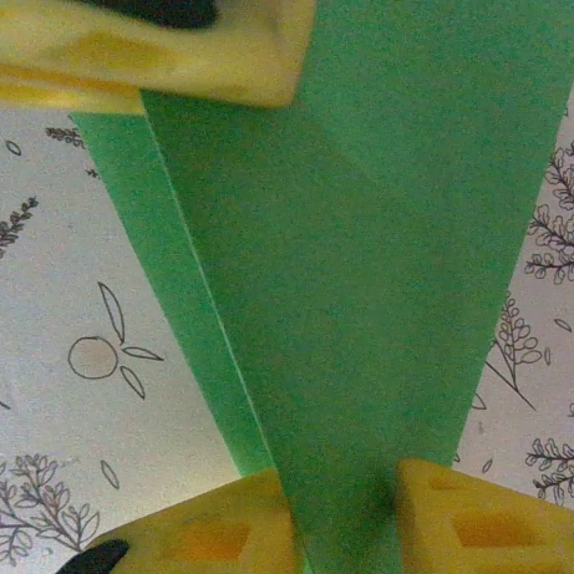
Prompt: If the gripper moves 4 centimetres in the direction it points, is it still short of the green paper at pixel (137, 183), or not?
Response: No

